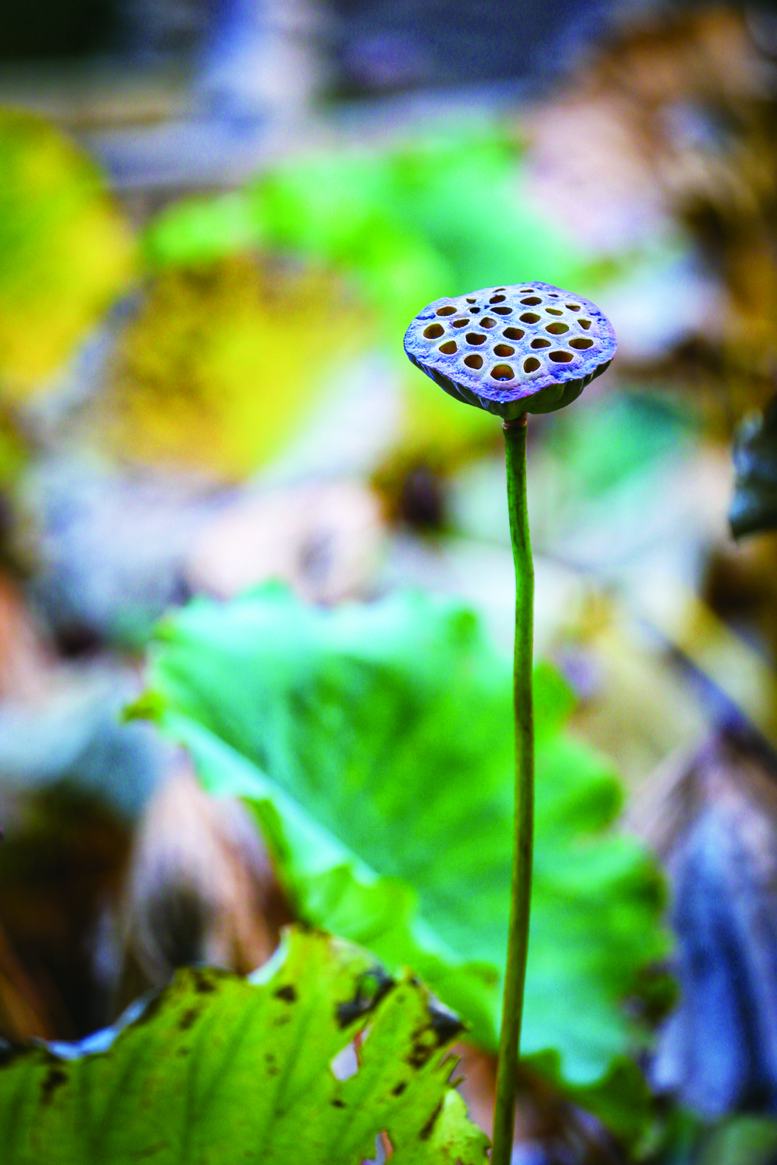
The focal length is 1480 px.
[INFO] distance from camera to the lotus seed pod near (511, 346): 57.3 centimeters
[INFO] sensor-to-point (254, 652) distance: 87.2 centimeters
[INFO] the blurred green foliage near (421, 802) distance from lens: 88.4 centimeters
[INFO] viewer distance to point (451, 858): 87.8 centimeters
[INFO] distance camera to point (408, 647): 91.5 centimeters
